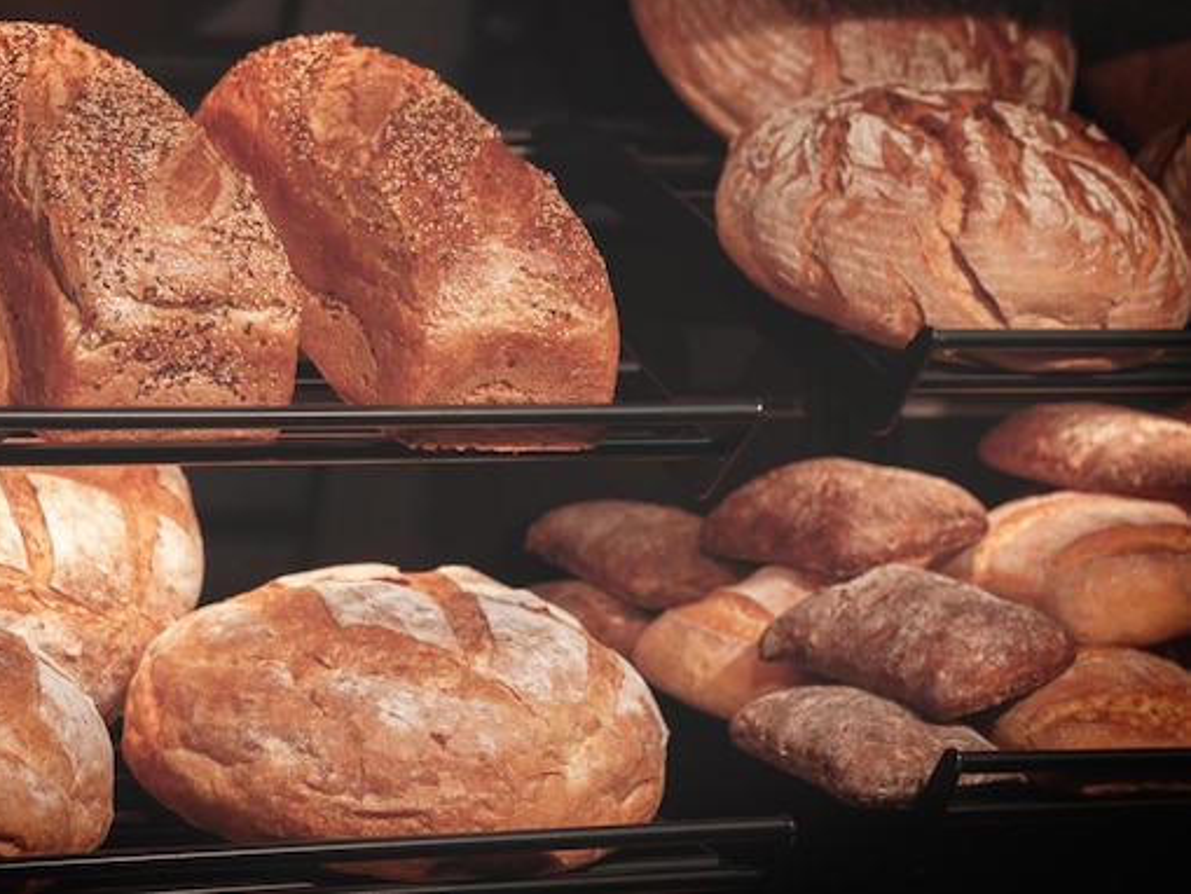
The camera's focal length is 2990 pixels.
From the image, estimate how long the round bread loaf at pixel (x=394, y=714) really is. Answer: 0.24 m
